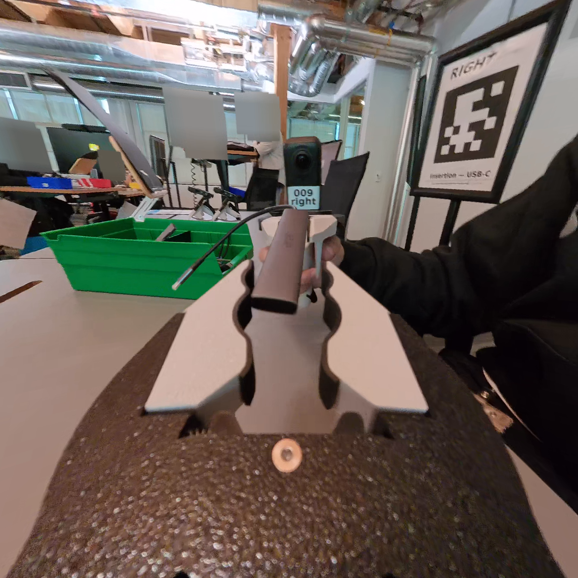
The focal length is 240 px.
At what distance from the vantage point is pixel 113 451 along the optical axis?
0.177 ft

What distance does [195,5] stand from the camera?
2.554m

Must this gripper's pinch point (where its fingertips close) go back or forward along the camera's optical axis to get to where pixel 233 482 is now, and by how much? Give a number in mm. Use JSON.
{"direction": "back", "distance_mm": 107}

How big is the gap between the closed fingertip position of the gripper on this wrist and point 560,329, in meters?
0.286

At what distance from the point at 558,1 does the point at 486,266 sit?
18.23 inches

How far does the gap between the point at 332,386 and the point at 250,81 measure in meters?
6.534

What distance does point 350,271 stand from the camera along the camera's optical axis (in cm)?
33.9

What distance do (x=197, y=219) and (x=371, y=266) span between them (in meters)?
1.197

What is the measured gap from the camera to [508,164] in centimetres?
48.0

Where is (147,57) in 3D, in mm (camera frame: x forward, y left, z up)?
(4251, 2488, 4056)

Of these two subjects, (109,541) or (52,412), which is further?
(52,412)

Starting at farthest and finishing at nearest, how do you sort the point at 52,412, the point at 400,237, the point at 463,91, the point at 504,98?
the point at 400,237 → the point at 463,91 → the point at 504,98 → the point at 52,412

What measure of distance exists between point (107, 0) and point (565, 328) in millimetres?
4349

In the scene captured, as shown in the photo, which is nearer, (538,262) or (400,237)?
(538,262)

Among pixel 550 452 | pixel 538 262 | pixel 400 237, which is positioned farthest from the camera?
pixel 400 237

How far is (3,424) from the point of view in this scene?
0.650 feet

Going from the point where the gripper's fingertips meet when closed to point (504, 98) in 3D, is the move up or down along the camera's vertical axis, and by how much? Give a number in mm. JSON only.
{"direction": "up", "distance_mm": 354}

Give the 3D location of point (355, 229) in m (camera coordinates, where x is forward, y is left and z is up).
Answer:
(4.195, -1.154, 1.034)

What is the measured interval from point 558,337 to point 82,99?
1343 millimetres

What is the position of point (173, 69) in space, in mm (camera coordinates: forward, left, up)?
(4626, 2202, 4190)

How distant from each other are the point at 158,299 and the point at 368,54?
411.2 cm

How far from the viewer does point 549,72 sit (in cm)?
200.1

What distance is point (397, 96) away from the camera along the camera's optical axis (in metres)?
3.439

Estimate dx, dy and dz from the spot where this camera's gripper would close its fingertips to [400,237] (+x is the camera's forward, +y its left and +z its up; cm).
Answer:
(364.6, -175.2, 79.4)

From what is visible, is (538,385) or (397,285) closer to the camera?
(538,385)

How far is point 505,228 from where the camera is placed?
0.312 m

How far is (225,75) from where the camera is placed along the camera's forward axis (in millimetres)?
4862
